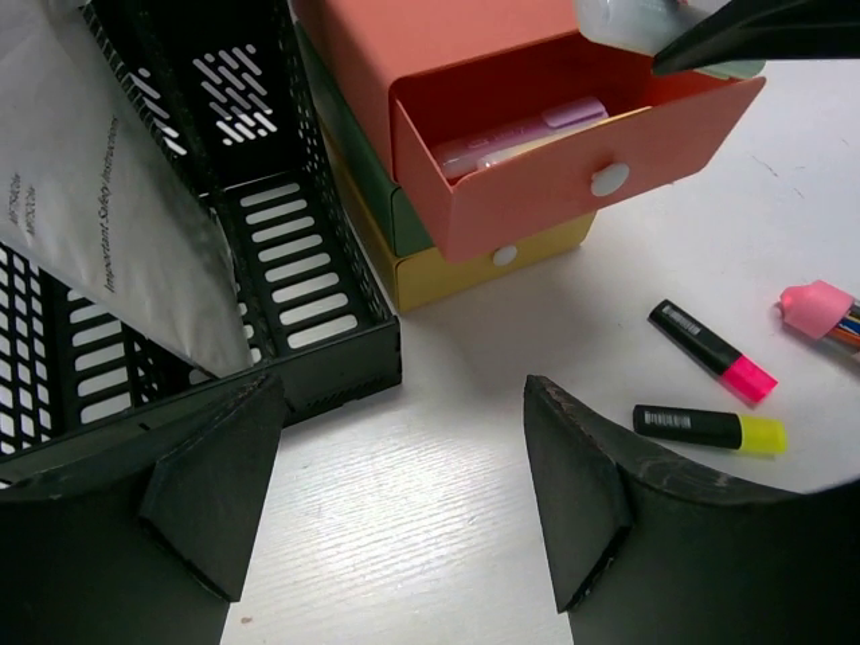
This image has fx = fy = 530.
How far must the end effector move forward until its tips are level with the pale pink pen located at (524, 135)? Use inches. Just the number.
=> 8.3
Work out how far left or right the pale pink pen located at (524, 135) is from the claw. Use inches.
=> 2.6 right
How far do the fingertips need to slide left or right to match up with the pink marker located at (712, 352)? Use inches.
=> 9.3 right
Nearer to the end effector: the yellow marker located at (706, 427) or the paper located at (109, 217)?
=> paper
